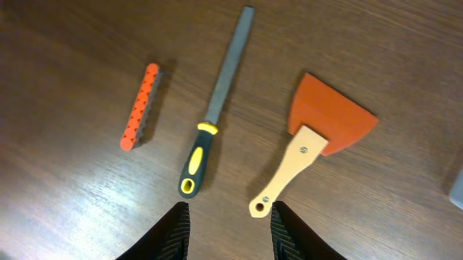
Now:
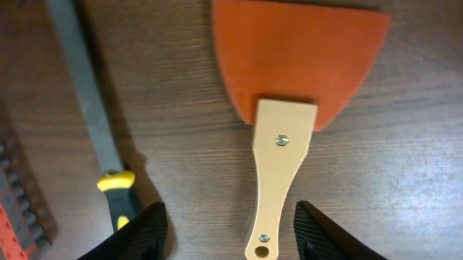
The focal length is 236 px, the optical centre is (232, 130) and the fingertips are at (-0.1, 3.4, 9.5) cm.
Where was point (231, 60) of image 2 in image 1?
[300, 102]
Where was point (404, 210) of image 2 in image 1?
[347, 227]
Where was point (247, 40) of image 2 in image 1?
[312, 97]
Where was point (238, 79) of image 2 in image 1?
[298, 111]
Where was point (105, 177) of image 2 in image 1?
[205, 123]
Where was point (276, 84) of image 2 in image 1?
[315, 122]
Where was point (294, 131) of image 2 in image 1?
[311, 148]
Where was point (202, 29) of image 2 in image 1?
[293, 82]
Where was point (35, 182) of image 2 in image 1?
[160, 107]
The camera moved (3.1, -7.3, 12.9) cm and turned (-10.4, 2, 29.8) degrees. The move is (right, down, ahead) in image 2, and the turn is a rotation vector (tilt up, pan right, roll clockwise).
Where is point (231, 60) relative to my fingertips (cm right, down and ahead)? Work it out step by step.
Same point in image 1: (300, 102)
Lens distortion: small
With the camera's turn undone = (300, 102) rotated by (10.4, -2, -29.8) degrees = (260, 30)
Shift in y = 30 − 60 = -30 px
Pixels from centre = 30 − 130 = -100 px
Depth = (focal length × move down − pixels from centre × move ahead) ÷ shift = (236 × (-7.3) − (-100) × 12.9) ÷ (-30) = (-1722.8 − (-1290)) ÷ (-30) = -432.8 ÷ (-30) = 14.4 cm
Right of the camera = (x − centre x) × depth ÷ focal length = (231 − 232) × 14.4 ÷ 236 = -0.1 cm
Down from the camera = (y − centre y) × depth ÷ focal length = (60 − 130) × 14.4 ÷ 236 = -4.3 cm
From the fingertips = (right, down, depth) − fingertips = (-0.1, -4.3, 14.4) − (-0.1, 3.4, 9.5) = (0.0, -7.7, 4.9) cm
Between the fingers? no
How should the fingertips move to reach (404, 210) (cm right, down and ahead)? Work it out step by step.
Same point in image 1: (347, 227)
Lens distortion: small
With the camera's turn undone = (347, 227) rotated by (10.4, -2, -29.8) degrees = (354, 118)
Shift in y = 118 − 210 = -92 px
Pixels from centre = 118 − 130 = -12 px
Depth = (focal length × move down − pixels from centre × move ahead) ÷ shift = (236 × (-7.3) − (-12) × 12.9) ÷ (-92) = (-1722.8 − (-154.8)) ÷ (-92) = -1568 ÷ (-92) = 17.0 cm
Right of the camera ≈ 12.6 cm
Down from the camera ≈ 5.8 cm
From the fingertips = (right, down, depth) − fingertips = (12.6, 5.8, 17.0) − (-0.1, 3.4, 9.5) = (12.7, 2.4, 7.5) cm
Between the fingers? no
